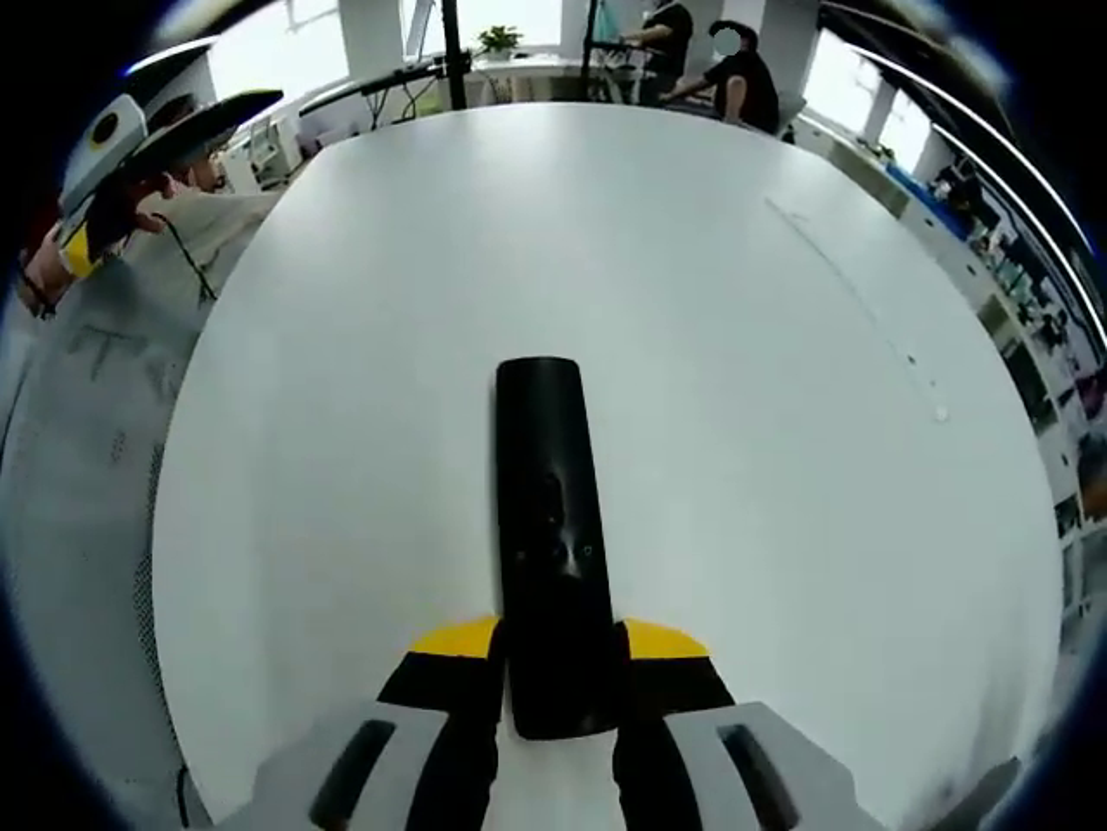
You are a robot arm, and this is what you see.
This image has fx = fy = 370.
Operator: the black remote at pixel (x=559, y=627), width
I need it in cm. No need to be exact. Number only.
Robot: 4
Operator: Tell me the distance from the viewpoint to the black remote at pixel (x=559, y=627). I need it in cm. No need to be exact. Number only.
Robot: 10
